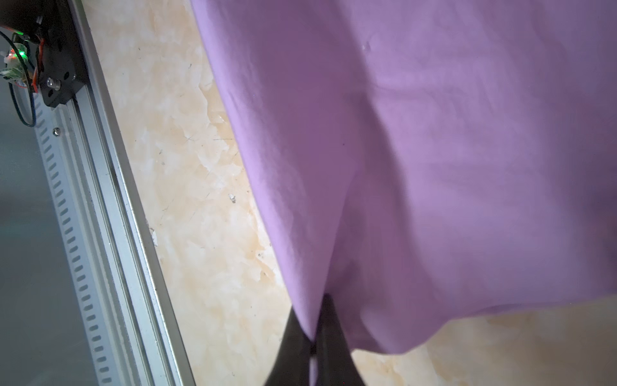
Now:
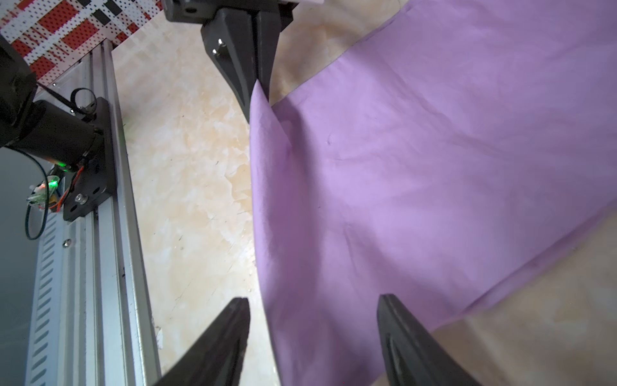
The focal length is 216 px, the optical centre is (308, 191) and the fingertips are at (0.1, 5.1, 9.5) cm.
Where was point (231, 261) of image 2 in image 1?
[209, 189]
